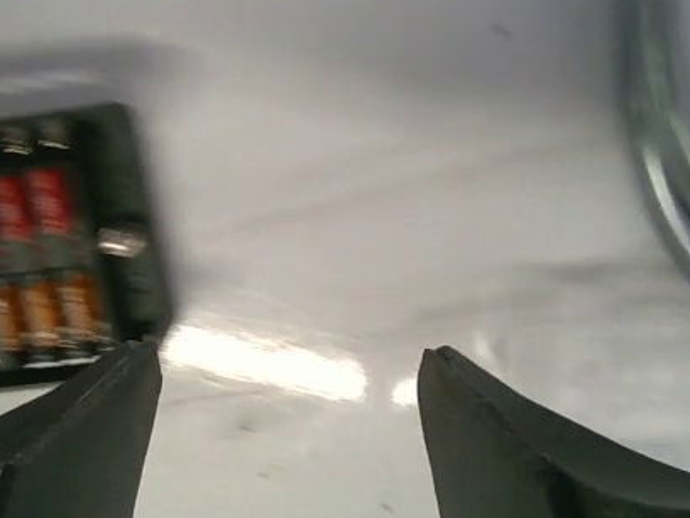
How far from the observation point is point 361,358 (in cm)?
24.7

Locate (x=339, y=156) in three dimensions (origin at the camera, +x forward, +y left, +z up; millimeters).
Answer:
(223, 2, 34)

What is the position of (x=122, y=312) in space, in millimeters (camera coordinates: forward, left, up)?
(215, 74, -18)

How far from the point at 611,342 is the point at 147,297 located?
0.166 m

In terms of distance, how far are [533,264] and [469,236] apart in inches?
1.00

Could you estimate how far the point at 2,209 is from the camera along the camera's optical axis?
19.9 centimetres

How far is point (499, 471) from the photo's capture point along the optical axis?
0.317 feet

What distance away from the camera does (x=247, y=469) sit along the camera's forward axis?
0.857 ft

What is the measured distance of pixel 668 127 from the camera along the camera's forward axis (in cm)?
20.6

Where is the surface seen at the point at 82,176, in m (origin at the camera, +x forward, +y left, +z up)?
(0.197, 0.080, 0.025)

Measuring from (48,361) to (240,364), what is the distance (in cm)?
6.8

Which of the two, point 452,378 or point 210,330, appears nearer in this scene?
point 452,378

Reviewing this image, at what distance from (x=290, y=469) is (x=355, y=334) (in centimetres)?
6.4

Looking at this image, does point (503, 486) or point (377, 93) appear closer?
point (503, 486)

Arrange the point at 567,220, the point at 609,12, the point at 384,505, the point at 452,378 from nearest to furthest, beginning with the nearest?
the point at 452,378, the point at 609,12, the point at 567,220, the point at 384,505

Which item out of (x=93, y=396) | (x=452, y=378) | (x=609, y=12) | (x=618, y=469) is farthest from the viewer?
(x=609, y=12)

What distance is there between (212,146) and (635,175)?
0.141 metres

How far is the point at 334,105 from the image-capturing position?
21.8 centimetres

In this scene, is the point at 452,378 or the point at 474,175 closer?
the point at 452,378

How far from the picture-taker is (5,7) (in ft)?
0.674

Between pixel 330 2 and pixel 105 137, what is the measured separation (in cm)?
8.1

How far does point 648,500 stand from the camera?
0.216 ft

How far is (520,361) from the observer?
0.248m
